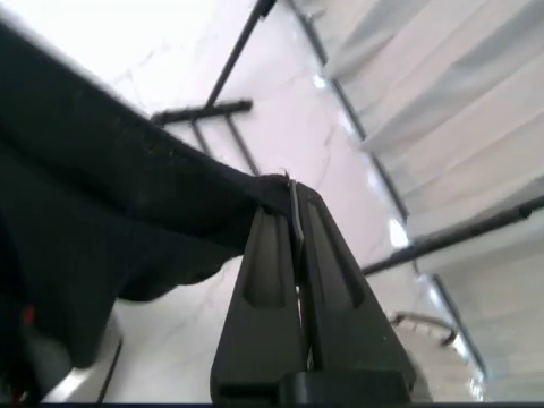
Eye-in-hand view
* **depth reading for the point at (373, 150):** 5.1 ft.
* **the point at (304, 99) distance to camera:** 5.2 ft.
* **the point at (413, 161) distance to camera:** 4.9 ft.
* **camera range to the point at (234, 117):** 4.5 ft.
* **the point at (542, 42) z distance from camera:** 3.4 ft.
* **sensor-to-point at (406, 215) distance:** 5.0 ft.
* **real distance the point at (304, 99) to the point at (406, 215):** 2.1 ft.
